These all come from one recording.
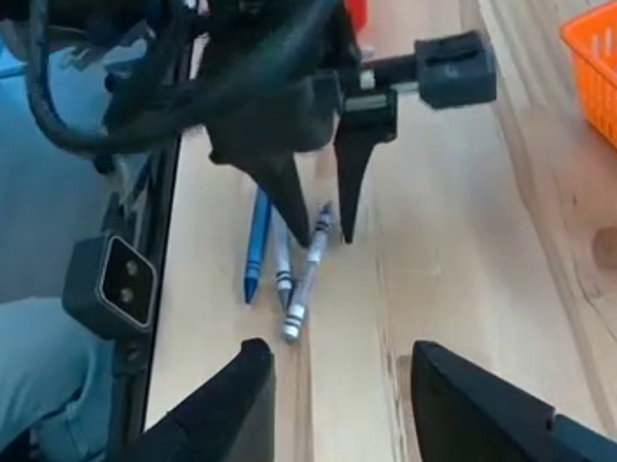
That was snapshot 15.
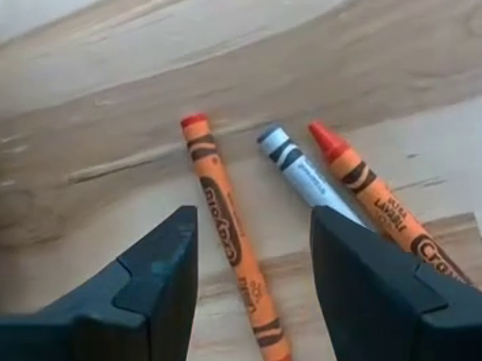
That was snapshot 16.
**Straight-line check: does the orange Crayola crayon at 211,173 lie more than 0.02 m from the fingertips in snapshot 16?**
yes

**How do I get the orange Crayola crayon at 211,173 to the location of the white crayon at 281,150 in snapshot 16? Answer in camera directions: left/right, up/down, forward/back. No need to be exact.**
right by 0.02 m, up by 0.01 m, back by 0.01 m

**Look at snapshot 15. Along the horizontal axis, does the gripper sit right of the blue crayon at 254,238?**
yes

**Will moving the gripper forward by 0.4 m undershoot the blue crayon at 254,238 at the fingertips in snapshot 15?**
no

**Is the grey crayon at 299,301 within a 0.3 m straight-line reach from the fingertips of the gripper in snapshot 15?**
yes

